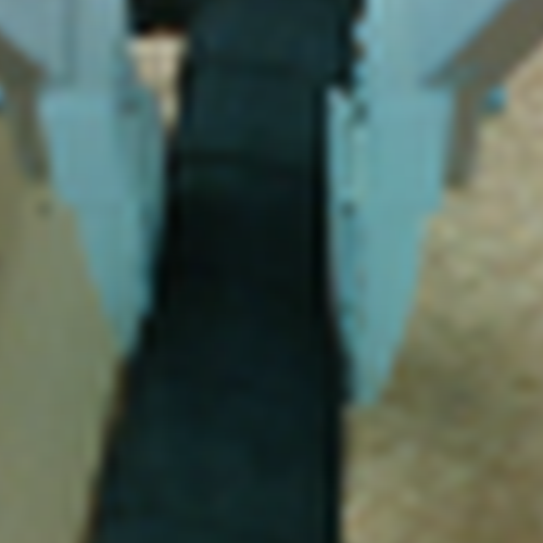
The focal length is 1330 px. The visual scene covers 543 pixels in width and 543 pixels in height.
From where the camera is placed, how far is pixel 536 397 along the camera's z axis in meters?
0.320

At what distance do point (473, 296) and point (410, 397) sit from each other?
0.034 m

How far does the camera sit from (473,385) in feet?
1.066

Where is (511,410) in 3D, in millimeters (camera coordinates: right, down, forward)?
(58, 34, 319)

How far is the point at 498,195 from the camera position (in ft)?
1.181

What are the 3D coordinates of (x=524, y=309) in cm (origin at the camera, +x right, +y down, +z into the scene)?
(6.4, 1.0, 33.6)

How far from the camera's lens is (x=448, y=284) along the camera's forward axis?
0.345 metres

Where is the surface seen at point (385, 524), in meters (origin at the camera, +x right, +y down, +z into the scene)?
(0.026, 0.059, 0.307)

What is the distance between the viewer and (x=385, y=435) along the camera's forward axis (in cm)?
32.1

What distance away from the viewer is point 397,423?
32.2 cm

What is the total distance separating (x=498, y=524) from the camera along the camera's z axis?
0.302 meters

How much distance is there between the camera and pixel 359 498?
0.312 m

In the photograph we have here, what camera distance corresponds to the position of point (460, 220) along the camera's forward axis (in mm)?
356
